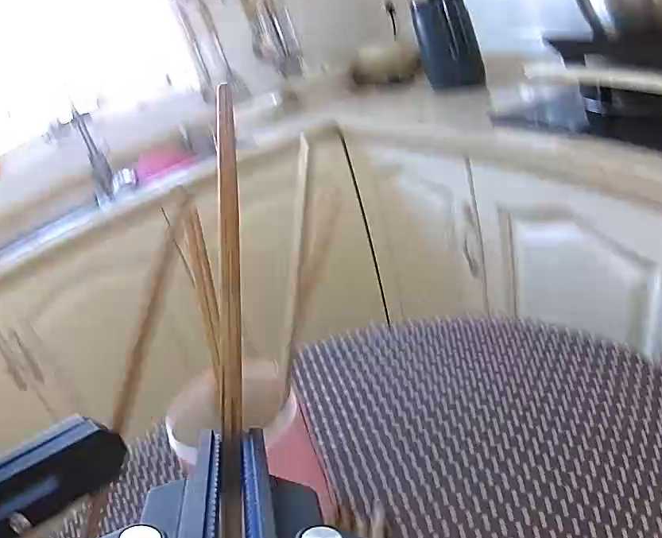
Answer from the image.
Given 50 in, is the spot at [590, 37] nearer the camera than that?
yes
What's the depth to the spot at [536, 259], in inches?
roughly 27.8 in
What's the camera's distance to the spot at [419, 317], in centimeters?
roughly 114.1 cm
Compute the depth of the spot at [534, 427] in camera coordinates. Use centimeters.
roughly 32.5 cm
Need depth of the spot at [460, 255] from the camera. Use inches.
roughly 35.1 in
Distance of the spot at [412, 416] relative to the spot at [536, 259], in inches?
roughly 17.4 in
